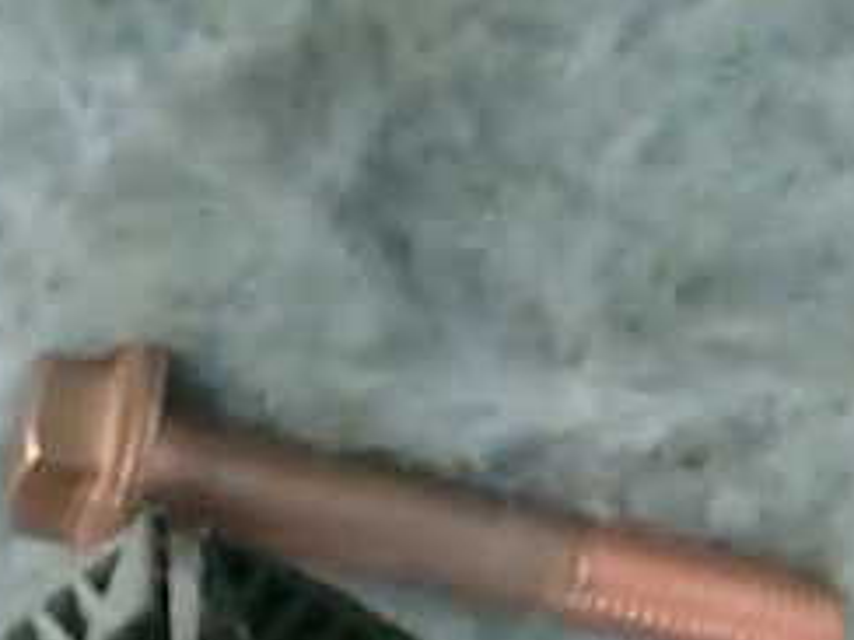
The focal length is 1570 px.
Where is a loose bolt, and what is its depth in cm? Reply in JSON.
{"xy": [407, 533], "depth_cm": 13.2}
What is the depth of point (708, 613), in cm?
13.6
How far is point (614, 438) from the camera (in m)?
0.13
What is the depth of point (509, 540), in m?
0.13
